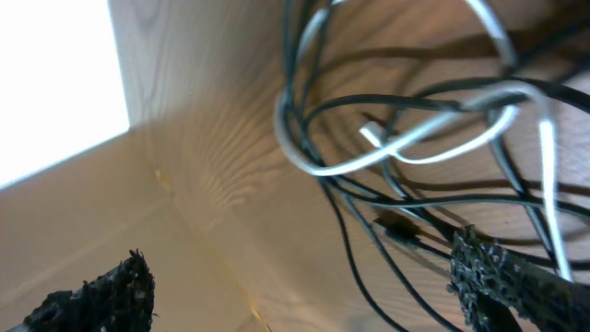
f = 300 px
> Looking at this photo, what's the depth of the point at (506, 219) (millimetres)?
152 millimeters
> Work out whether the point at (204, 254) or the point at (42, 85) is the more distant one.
the point at (204, 254)
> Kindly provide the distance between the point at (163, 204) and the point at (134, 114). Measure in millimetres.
247 millimeters
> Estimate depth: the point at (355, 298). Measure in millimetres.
324 millimeters
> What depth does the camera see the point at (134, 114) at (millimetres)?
673 millimeters
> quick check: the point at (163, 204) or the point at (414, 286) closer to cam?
the point at (414, 286)
